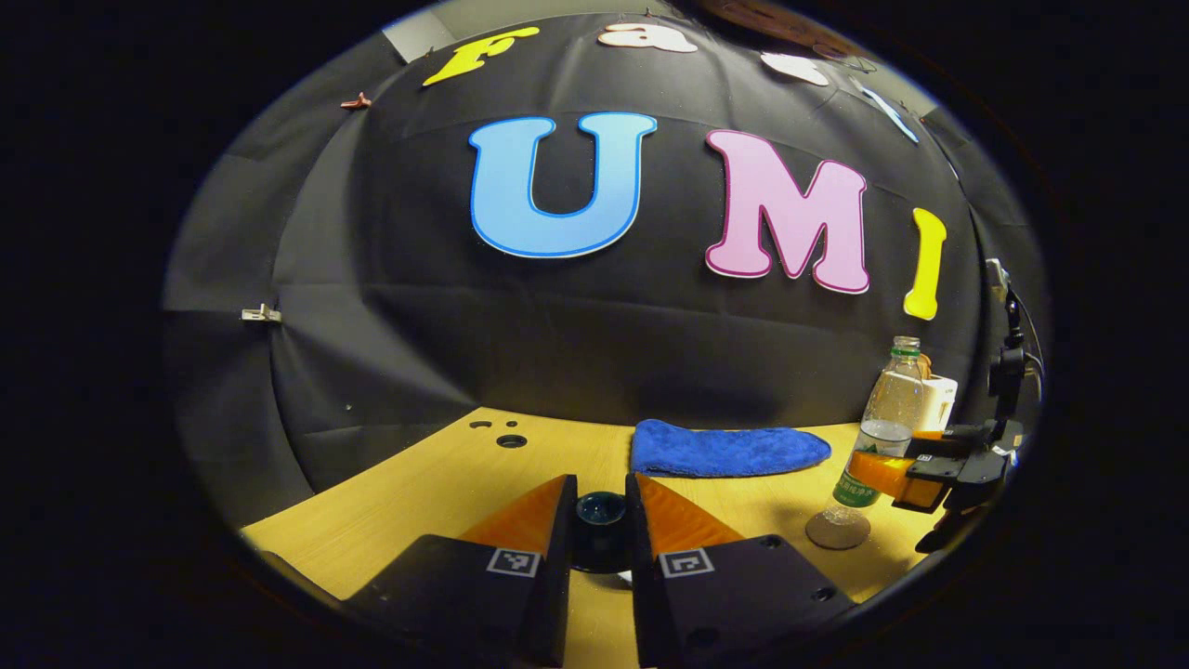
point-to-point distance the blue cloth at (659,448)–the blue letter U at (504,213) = 0.509m
